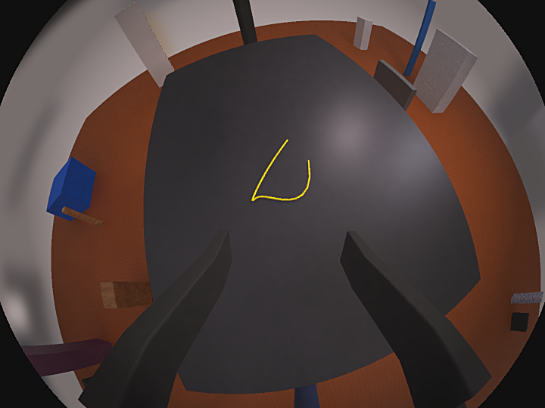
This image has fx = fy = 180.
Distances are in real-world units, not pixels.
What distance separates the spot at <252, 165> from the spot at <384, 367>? approx. 62.9in
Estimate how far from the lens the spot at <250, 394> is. approx. 30.9in
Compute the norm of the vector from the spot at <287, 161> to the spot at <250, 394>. approx. 62.0in
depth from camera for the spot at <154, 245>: approx. 13.0in
